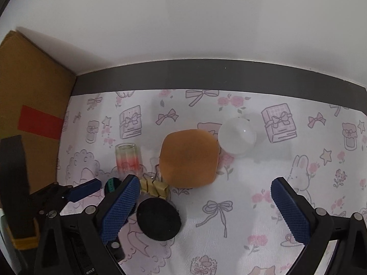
the sponge at pixel [189, 159] span across (centimetres):
6
the mat at pixel [255, 226] depth estimate (centimetres):
14
